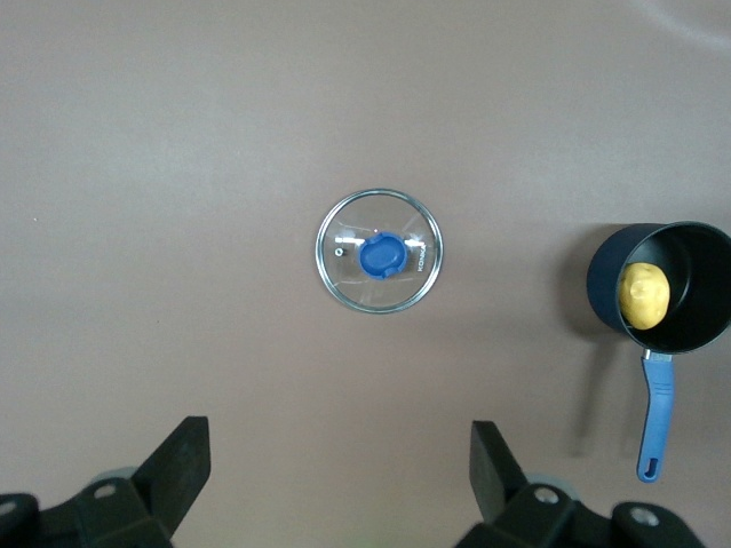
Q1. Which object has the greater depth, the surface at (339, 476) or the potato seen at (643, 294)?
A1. the surface at (339, 476)

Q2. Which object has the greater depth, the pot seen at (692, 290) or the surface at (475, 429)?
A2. the pot seen at (692, 290)

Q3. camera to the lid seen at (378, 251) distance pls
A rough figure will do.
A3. 57cm

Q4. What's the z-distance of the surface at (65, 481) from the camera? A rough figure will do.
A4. 64cm

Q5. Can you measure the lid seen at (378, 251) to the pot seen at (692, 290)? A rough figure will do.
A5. 44cm

